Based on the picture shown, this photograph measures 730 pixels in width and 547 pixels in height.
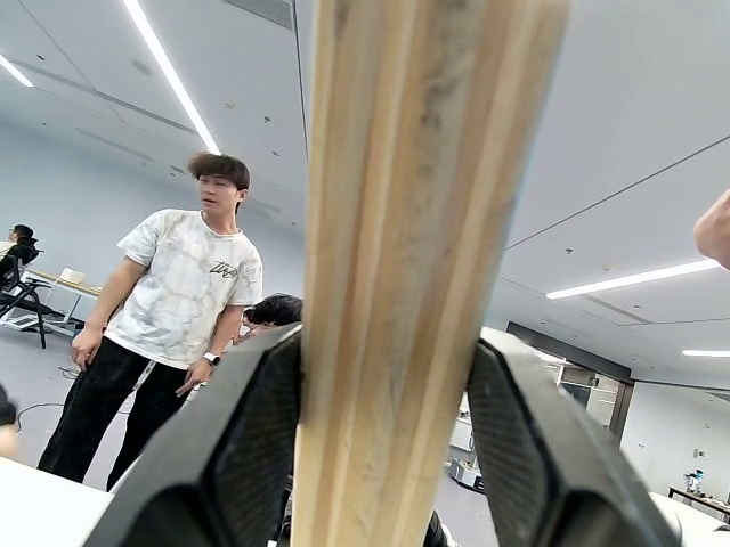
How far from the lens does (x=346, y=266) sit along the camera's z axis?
7.4 cm

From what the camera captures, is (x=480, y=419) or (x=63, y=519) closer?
(x=480, y=419)

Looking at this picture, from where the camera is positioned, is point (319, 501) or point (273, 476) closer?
point (273, 476)

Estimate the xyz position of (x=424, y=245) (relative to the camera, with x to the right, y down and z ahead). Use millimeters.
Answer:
(10, -11, 71)

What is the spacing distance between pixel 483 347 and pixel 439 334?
0.01m

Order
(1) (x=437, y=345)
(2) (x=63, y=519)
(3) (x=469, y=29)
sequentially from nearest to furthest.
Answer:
(3) (x=469, y=29) < (1) (x=437, y=345) < (2) (x=63, y=519)

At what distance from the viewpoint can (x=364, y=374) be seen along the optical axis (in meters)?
0.08

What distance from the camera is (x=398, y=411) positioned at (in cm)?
8.4

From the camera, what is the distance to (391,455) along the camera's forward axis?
8.8cm

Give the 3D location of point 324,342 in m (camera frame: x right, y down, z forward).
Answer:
(-0.012, 0.010, 0.080)

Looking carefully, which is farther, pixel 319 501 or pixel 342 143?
pixel 319 501

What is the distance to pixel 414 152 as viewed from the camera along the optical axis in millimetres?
65

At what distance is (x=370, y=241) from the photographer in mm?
71

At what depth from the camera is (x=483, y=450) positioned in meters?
0.08

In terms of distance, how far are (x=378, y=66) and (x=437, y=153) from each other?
18 mm

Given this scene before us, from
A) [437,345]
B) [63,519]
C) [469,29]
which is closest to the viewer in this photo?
[469,29]

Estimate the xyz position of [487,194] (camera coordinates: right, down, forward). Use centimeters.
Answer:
(2.2, -2.1, 6.9)

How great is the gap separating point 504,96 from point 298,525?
122 mm

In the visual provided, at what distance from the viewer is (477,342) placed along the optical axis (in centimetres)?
8.2

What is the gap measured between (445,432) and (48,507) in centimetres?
67.8

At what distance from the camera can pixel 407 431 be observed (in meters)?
0.09

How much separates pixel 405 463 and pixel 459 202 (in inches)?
2.58
